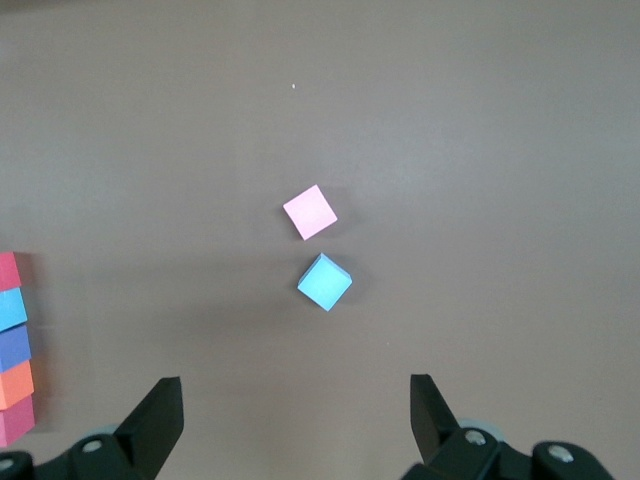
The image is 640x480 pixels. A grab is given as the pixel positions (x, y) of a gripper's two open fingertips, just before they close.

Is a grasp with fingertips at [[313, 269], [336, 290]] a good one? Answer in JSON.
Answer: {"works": false, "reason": "too_narrow"}

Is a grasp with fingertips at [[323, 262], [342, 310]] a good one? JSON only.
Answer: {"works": false, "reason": "finger_hits_object"}

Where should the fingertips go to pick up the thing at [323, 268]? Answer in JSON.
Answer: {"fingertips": [[305, 264], [345, 296]]}

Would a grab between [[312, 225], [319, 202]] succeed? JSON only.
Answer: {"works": false, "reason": "too_narrow"}

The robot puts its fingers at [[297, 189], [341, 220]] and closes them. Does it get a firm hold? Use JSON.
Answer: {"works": true}

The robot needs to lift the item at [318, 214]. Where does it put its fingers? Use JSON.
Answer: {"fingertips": [[290, 225], [332, 198]]}

